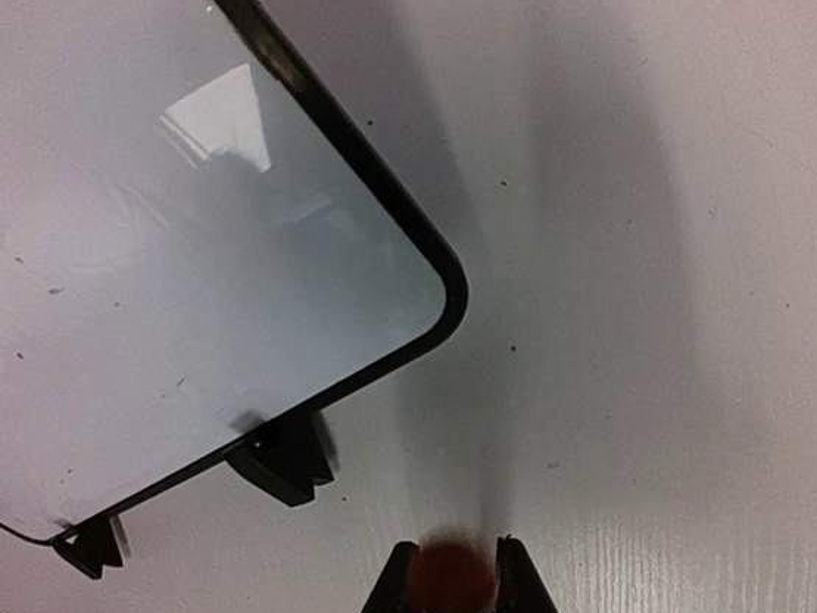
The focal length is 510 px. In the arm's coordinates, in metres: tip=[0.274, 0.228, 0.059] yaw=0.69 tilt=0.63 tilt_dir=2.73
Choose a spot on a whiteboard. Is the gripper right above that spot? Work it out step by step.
Whiteboard: at (203, 268)
Spot straight below the gripper: (528, 484)
Error right in the picture ≈ -0.065 m
Error up in the picture ≈ 0.063 m
Picture right, in the arm's axes = (cos(yaw), sin(yaw)) = (cos(0.69), sin(0.69)) = (0.771, 0.637)
Picture up, in the arm's axes = (-sin(yaw), cos(yaw)) = (-0.637, 0.771)
Move = error right · picture right + error up · picture up = -0.065 · (0.771, 0.637) + 0.063 · (-0.637, 0.771) = (-0.090, 0.007) m
Goal = tip + move = (0.274, 0.228) + (-0.090, 0.007) = (0.184, 0.235) m
Length of the move = √((-0.090)² + 0.007²) = 0.090 m
Lined up (within 0.02 m)? 0.090 ≥ 0.02, so no
